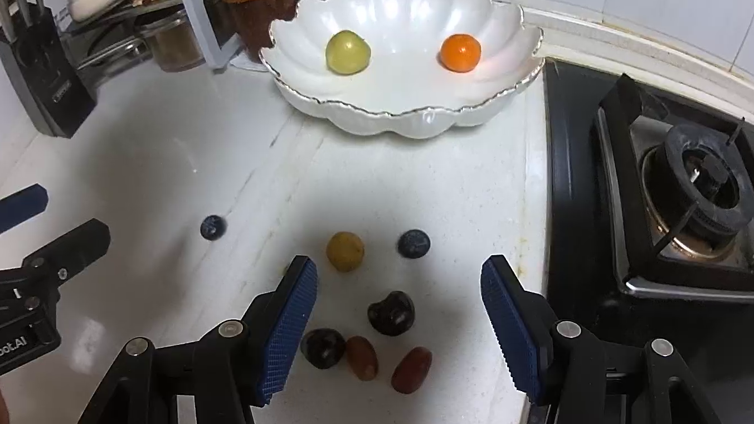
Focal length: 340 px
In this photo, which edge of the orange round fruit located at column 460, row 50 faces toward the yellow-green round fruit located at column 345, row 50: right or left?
left
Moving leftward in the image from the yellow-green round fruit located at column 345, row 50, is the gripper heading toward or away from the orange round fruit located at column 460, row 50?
away from
